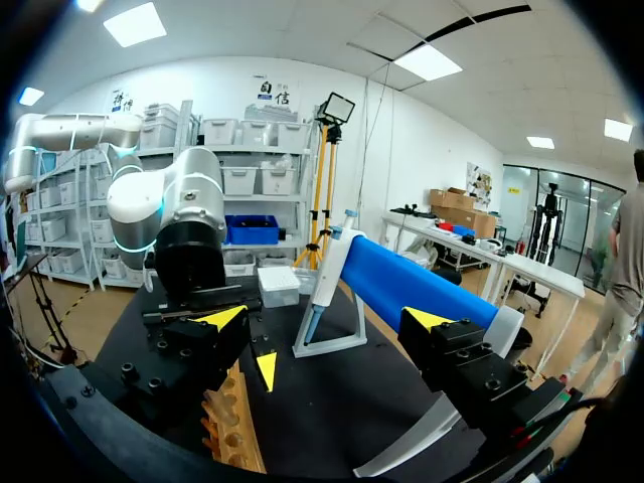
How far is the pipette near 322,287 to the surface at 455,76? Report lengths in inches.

114.8 in

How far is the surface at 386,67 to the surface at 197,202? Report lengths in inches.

108.5 in

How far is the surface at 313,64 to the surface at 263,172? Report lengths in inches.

65.7 in

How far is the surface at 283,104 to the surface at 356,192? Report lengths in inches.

55.3 in

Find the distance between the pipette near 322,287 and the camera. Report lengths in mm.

296 mm

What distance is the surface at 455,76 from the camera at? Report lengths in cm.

168.2 cm

